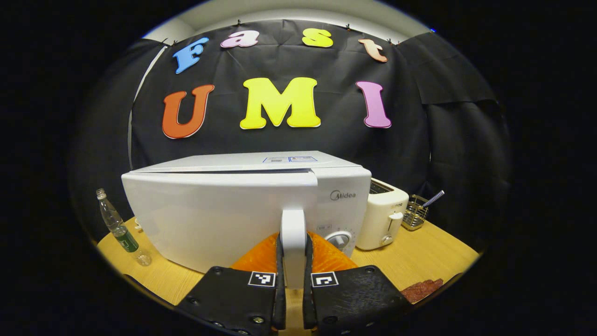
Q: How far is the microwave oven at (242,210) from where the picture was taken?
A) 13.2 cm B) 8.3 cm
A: A) 13.2 cm
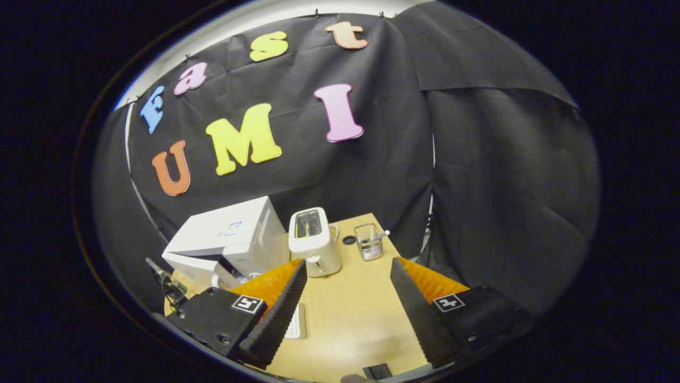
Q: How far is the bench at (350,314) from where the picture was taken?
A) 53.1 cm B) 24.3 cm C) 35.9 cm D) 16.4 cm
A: C) 35.9 cm
